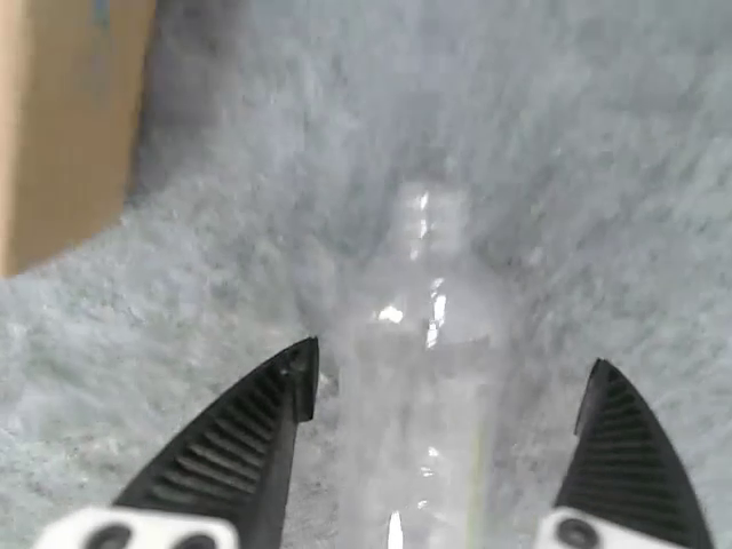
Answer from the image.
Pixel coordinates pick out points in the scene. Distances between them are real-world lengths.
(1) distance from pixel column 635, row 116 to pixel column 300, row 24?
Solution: 0.093 m
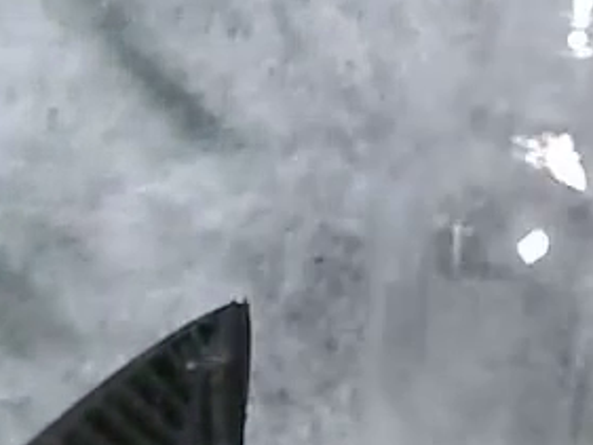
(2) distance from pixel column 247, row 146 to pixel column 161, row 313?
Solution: 0.028 m
